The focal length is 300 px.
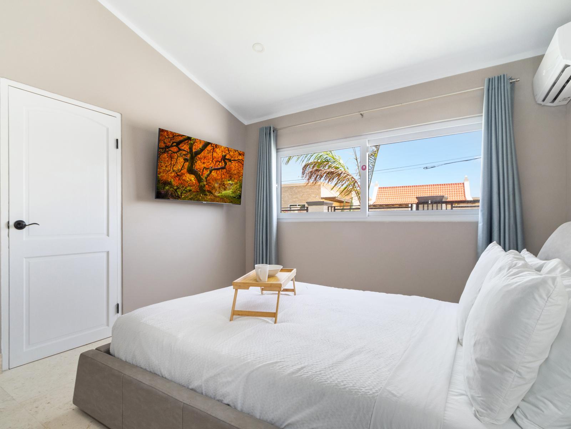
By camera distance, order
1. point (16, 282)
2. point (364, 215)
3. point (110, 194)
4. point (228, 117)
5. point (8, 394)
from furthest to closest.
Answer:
point (228, 117) > point (364, 215) > point (110, 194) > point (16, 282) > point (8, 394)

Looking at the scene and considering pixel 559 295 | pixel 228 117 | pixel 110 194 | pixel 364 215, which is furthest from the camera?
pixel 228 117

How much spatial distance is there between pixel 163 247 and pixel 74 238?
0.83 meters

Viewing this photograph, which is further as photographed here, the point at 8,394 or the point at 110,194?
the point at 110,194

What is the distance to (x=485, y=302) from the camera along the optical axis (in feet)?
3.29

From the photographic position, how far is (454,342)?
1.28 m

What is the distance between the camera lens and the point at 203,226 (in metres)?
3.64

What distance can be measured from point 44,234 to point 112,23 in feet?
6.44

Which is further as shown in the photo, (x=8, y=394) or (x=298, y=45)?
(x=298, y=45)

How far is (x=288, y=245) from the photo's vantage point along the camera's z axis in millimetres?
3859

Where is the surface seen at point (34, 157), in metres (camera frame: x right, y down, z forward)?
(-1.91, -0.43, 2.30)

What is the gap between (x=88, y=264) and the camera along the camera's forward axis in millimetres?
2627

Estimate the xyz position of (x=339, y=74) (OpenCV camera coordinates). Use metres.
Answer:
(0.56, -1.46, 3.15)

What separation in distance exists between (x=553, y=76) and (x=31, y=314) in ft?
13.6

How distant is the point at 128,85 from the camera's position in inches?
115

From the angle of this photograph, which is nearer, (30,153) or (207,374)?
(207,374)

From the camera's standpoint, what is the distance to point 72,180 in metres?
2.52

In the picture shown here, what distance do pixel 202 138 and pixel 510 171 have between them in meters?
3.13

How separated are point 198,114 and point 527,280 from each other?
11.5ft

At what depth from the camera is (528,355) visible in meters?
0.79

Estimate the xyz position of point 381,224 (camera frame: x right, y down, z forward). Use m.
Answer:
(1.03, 0.11, 3.23)

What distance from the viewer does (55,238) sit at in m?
2.42

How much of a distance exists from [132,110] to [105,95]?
0.86 ft
